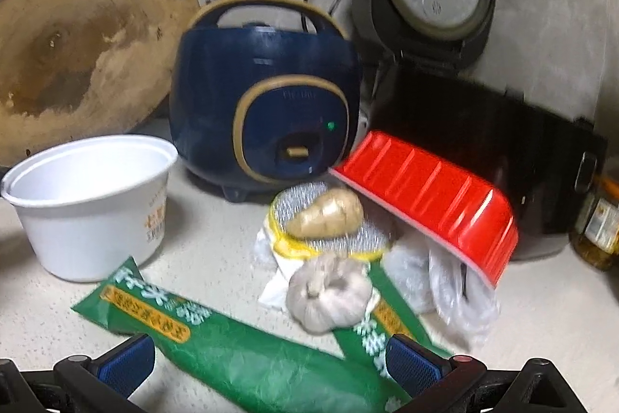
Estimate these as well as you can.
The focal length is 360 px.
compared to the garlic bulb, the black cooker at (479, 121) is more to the right in this shot.
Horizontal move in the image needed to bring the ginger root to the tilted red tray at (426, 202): right.
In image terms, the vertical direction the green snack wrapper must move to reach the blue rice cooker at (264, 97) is up.
